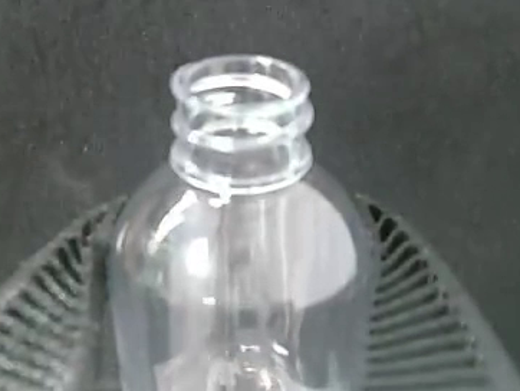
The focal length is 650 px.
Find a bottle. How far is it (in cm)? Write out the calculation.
Pixel: (239, 269)
Edges: (109, 272), (365, 272)
Apparent span = 365 − 109 = 256 px
Actual span ≈ 4.3 cm
Depth = focal length × actual span / apparent span = 650 × 4.3 / 256 = 10.9 cm
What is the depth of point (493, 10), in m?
0.238
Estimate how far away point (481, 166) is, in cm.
23.1
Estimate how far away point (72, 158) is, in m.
0.232
